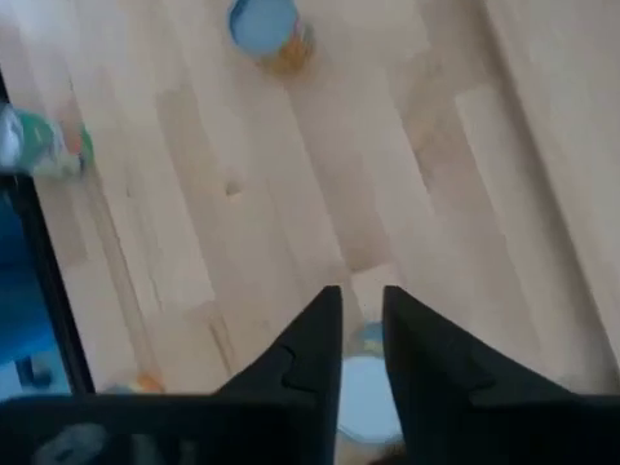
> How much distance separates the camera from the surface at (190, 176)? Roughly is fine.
18 inches
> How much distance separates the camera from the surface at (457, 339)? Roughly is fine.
3 inches
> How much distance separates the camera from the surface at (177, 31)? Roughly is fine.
18 inches
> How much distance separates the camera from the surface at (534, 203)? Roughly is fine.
14 inches
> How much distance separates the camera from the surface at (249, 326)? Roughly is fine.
17 inches
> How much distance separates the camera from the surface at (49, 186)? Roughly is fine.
20 inches
